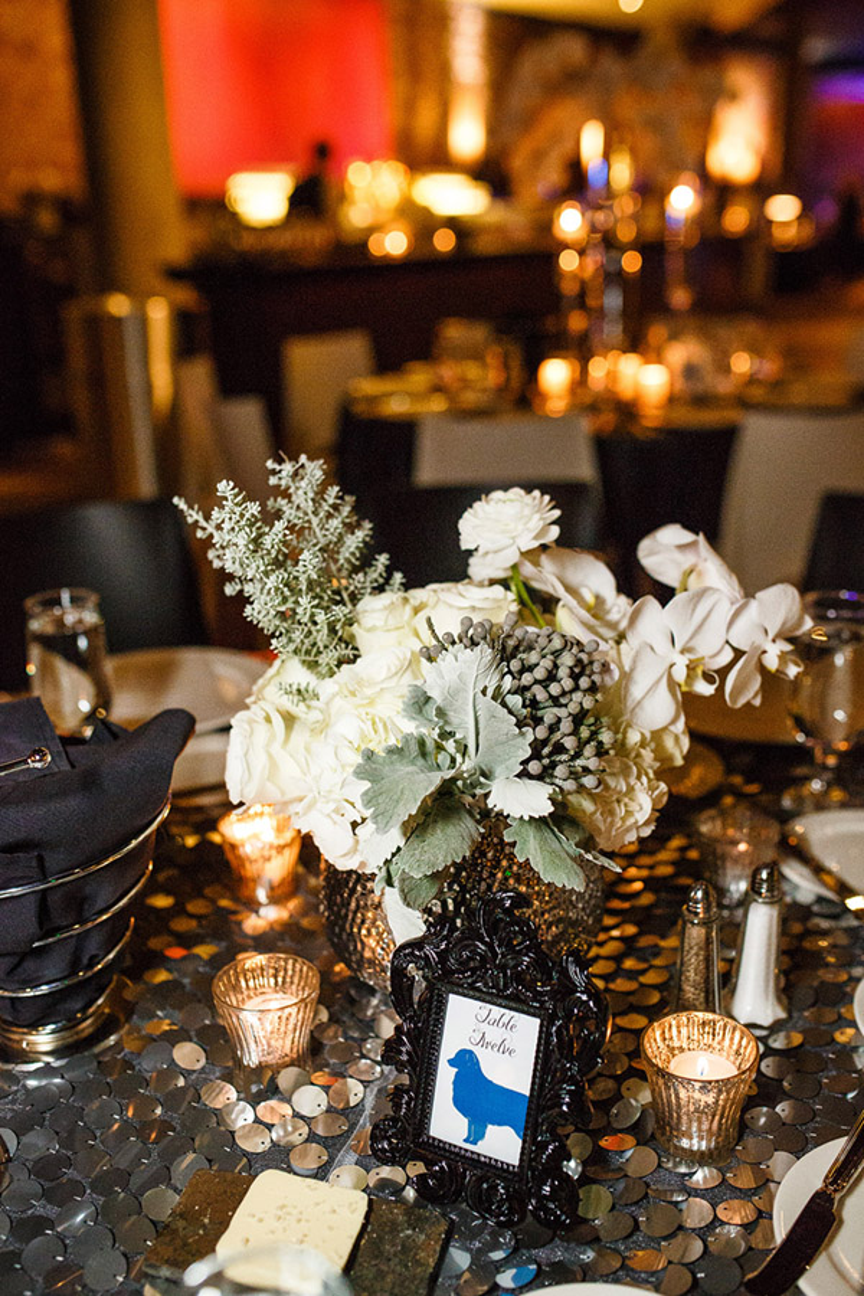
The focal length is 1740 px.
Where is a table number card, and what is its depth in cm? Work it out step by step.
Pixel: (490, 1064)
Endpoints: (487, 897), (498, 1223)
Span in the image = √((498 − 487)² + (1223 − 897)²) = 326 px
Actual span ≈ 17.3 cm
Depth = focal length × actual span ÷ span in the image = 1740 × 17.3 ÷ 326 = 92.3 cm
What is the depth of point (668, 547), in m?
1.10
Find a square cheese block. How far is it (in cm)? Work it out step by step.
Pixel: (293, 1221)
Endpoints: (219, 1239), (367, 1206)
Span in the image = √((367 − 219)² + (1239 − 1206)²) = 152 px
Actual span ≈ 7.9 cm
Depth = focal length × actual span ÷ span in the image = 1740 × 7.9 ÷ 152 = 90.4 cm
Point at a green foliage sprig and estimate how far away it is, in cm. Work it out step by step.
Pixel: (295, 562)
Endpoints: (229, 481), (350, 660)
Span in the image = √((350 − 229)² + (660 − 481)²) = 216 px
Actual span ≈ 12.8 cm
Depth = focal length × actual span ÷ span in the image = 1740 × 12.8 ÷ 216 = 103.1 cm
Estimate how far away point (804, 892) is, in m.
1.19
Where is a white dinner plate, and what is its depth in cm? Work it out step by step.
Pixel: (183, 684)
Endpoints: (114, 687), (262, 673)
Span in the image = √((262 − 114)² + (687 − 673)²) = 149 px
Actual span ≈ 13.3 cm
Depth = focal length × actual span ÷ span in the image = 1740 × 13.3 ÷ 149 = 155.3 cm
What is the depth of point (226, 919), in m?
1.17
